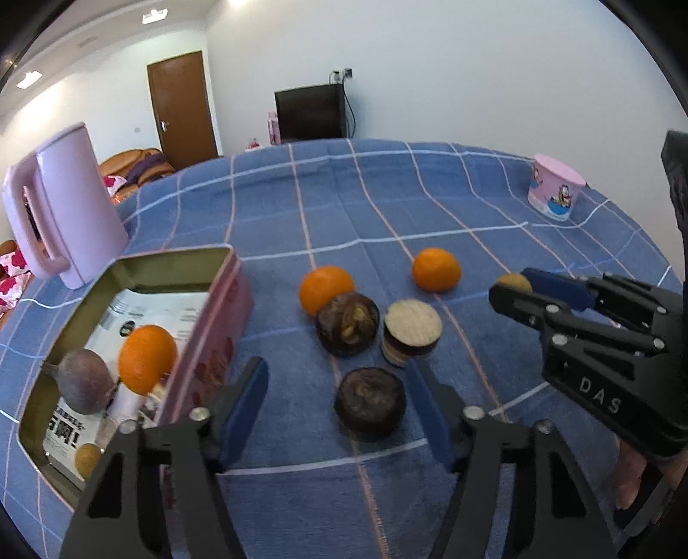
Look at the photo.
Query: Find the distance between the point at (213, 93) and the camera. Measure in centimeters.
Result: 282.3 cm
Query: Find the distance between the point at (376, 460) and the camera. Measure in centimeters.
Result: 11.3 cm
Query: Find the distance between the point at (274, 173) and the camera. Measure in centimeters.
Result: 33.2 cm
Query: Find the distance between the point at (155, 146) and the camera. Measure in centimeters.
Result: 274.0 cm
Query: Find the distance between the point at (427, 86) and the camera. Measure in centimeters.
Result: 92.9 cm
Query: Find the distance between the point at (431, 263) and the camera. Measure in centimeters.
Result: 18.6 cm
